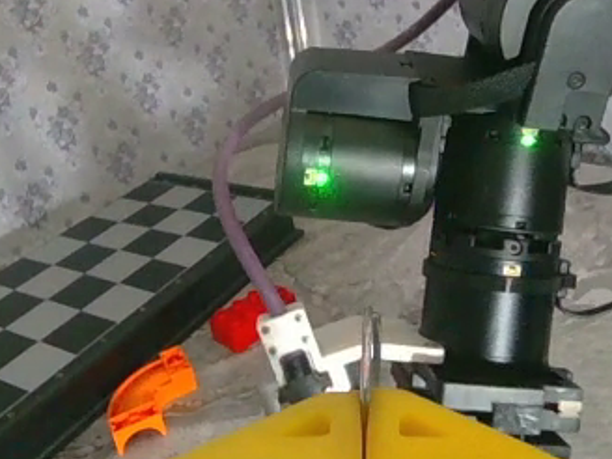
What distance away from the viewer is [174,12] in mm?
866

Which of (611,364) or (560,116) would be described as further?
(611,364)

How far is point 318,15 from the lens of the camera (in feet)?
3.28

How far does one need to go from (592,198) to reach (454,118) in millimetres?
453

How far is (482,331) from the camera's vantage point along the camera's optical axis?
0.29m

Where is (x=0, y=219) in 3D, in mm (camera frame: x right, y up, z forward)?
(-307, 12, 757)

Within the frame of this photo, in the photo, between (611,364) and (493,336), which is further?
(611,364)

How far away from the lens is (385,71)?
0.28m

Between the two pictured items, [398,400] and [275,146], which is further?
[275,146]

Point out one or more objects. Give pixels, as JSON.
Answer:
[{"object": "keyring", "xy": [366, 355]}]

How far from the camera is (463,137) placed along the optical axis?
288 mm

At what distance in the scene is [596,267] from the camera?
589 millimetres

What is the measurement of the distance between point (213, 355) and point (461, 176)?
0.33m

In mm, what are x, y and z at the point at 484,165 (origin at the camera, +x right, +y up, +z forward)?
(70, 25, 283)

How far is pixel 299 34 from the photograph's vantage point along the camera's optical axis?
1009 mm

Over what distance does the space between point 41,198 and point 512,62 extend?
0.63m

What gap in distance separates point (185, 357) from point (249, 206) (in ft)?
0.61

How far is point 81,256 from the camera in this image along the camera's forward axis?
0.65 meters
